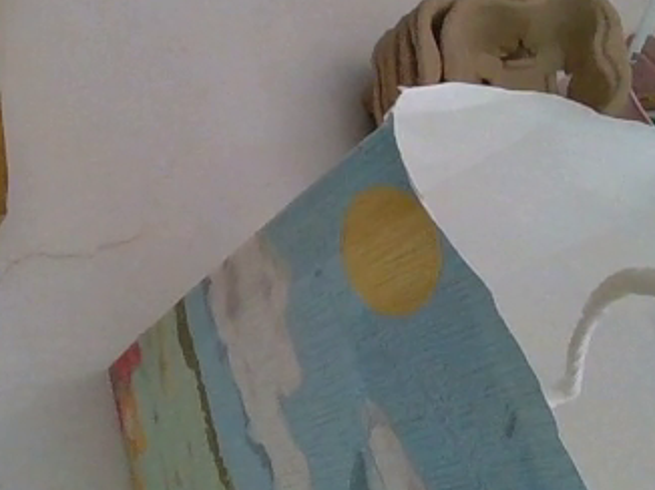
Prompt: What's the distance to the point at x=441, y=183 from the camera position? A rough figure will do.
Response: 7 inches

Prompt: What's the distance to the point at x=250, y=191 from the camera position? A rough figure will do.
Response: 19 inches

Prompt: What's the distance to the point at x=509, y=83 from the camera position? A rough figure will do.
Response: 21 inches

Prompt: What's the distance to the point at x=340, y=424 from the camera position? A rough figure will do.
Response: 9 inches

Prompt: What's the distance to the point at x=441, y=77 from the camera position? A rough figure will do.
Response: 19 inches

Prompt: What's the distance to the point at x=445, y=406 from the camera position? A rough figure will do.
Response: 7 inches

